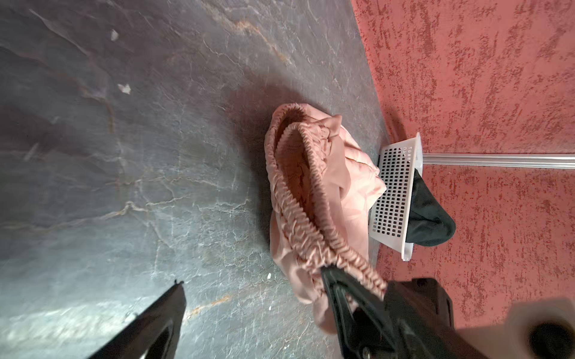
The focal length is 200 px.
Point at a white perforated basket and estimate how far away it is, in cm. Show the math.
Position in the image: (402, 155)
Endpoints: (389, 247), (403, 141)
Apparent size = √((403 − 389)² + (247 − 141)²) = 107 px
Physical size ≈ 29.7 cm
Depth = focal length × physical size ÷ apparent size = 200 × 29.7 ÷ 107 = 55.5 cm
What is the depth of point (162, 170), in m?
0.153
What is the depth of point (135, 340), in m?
0.065
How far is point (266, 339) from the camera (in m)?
0.270
